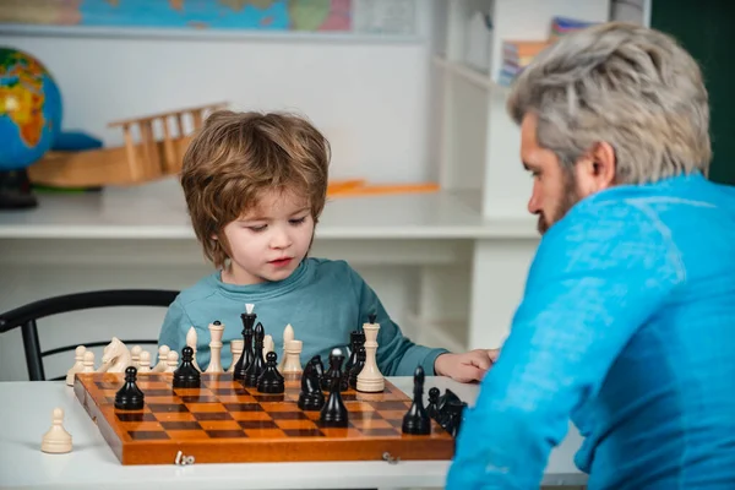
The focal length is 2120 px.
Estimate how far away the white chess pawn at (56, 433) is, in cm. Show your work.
Opposite edges: (56, 407), (56, 454)
Actual size: about 4.7 cm
Size in pixels = 454 - 407 = 47 px
Depth = focal length * actual size / size in pixels = 2120 * 4.7 / 47 = 212.0 cm
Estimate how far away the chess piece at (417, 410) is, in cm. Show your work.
Opposite edges: (417, 367), (417, 435)
Actual size: about 7.0 cm
Size in pixels = 435 - 367 = 68 px
Depth = focal length * actual size / size in pixels = 2120 * 7.0 / 68 = 218.2 cm
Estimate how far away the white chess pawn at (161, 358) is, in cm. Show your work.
Opposite edges: (167, 345), (158, 372)
Actual size: about 3.2 cm
Size in pixels = sqrt((167 - 158)^2 + (372 - 345)^2) = 28 px
Depth = focal length * actual size / size in pixels = 2120 * 3.2 / 28 = 242.3 cm
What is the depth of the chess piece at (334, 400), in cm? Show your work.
Opposite edges: (334, 348), (334, 427)
Actual size: about 8.1 cm
Size in pixels = 427 - 348 = 79 px
Depth = focal length * actual size / size in pixels = 2120 * 8.1 / 79 = 217.4 cm
